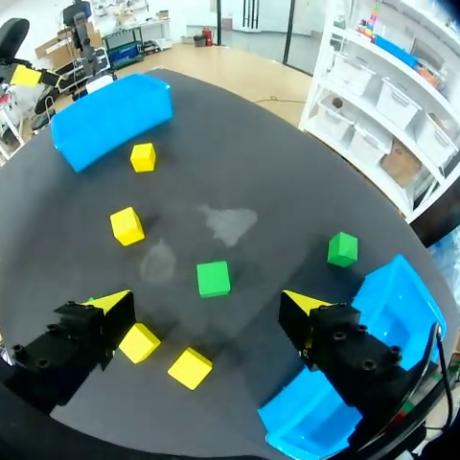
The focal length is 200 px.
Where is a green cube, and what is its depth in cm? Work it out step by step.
Location: (213, 275)
Endpoints: (198, 281), (228, 277)
Apparent span = sqrt((228 - 198)^2 + (281 - 277)^2) = 30 px
Physical span ≈ 2.9 cm
Distance = focal length * physical span / apparent span = 200 * 2.9 / 30 = 19.3 cm
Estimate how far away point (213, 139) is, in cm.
32.4
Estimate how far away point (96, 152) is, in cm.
30.0
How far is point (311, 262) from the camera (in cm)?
22.6
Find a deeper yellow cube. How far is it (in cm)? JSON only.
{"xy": [143, 153], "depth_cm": 27.3}
